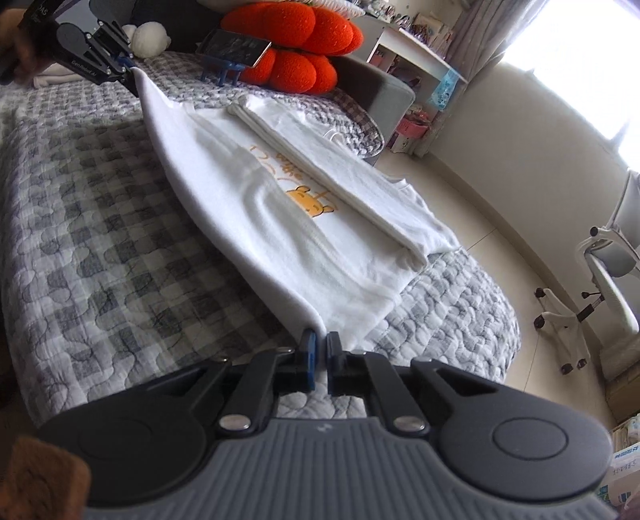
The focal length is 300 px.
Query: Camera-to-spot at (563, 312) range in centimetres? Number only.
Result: 127.6
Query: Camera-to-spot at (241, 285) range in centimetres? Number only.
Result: 21.0
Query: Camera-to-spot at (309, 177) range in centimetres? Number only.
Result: 34.8
